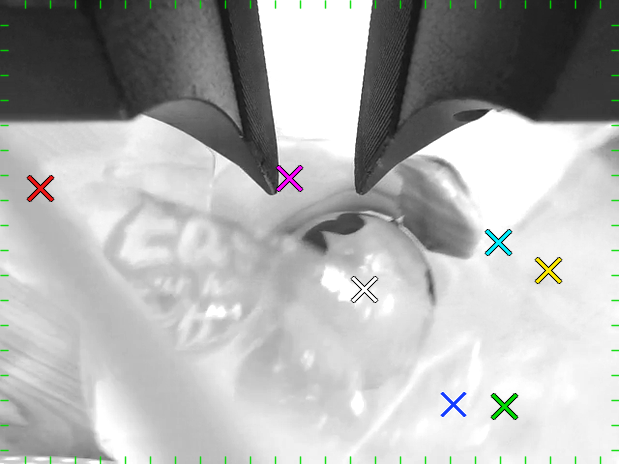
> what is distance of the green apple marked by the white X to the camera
roughly 16.8 centimeters
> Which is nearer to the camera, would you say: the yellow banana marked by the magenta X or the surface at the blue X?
the yellow banana marked by the magenta X
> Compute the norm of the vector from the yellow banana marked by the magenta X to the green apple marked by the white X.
roughly 6.2 centimeters
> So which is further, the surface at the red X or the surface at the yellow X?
the surface at the yellow X
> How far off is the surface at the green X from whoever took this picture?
roughly 23.9 centimeters
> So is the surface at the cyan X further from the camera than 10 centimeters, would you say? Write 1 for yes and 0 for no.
1
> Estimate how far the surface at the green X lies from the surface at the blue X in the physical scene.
roughly 3.8 centimeters
